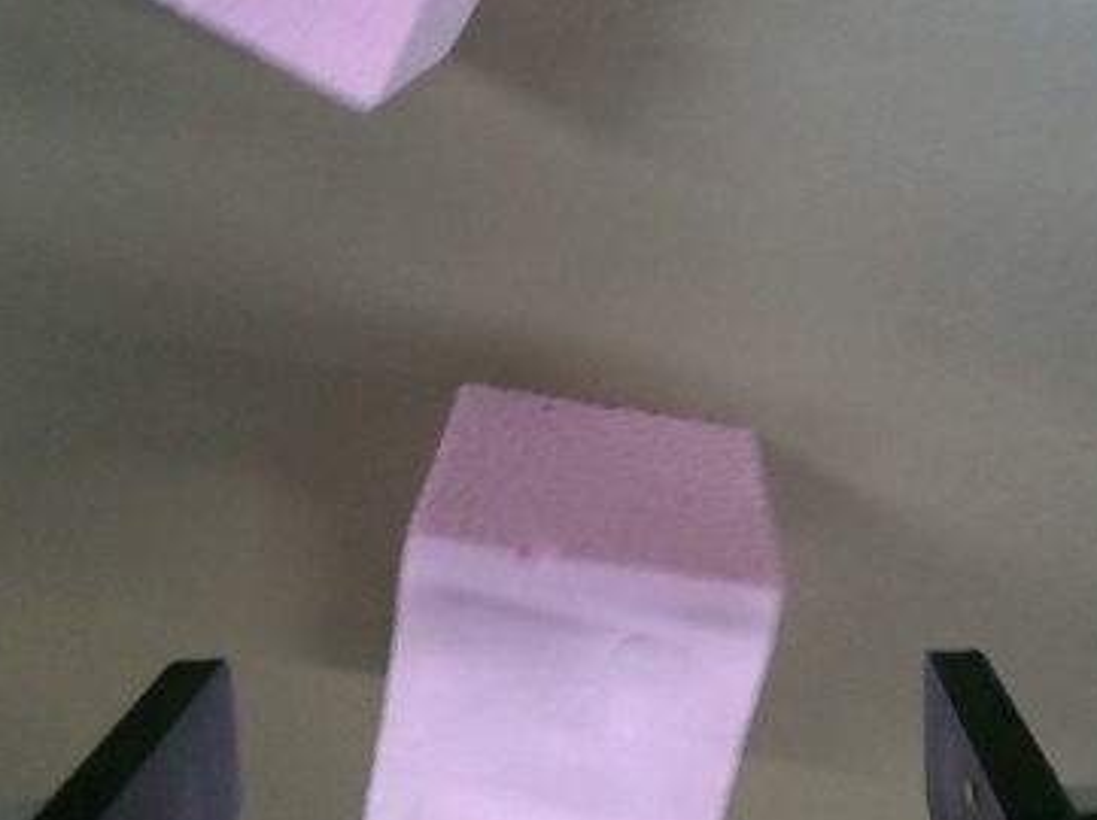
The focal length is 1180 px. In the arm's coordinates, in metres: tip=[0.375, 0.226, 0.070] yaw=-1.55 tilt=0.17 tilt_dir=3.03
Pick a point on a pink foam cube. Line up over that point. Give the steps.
Pink foam cube: pixel (578, 681)
Where the gripper would land: (592, 596)
Error right in the image ≈ -0.003 m
Error up in the image ≈ -0.016 m
Image right, in the arm's axes = (cos(yaw), sin(yaw)) = (cos(-1.55), sin(-1.55)) = (0.021, -1.000)
Image up, in the arm's axes = (-sin(yaw), cos(yaw)) = (1.000, 0.021)
Move = error right × image right + error up × image up = -0.003 × (0.021, -1.000) + (-0.016) × (1.000, 0.021) = (-0.016, 0.003) m
Goal = tip + move = (0.375, 0.226) + (-0.016, 0.003) = (0.359, 0.229) m
Length of the move = √((-0.016)² + 0.003²) = 0.016 m
Lined up already (within 0.02 m)? 0.016 < 0.02, so yes
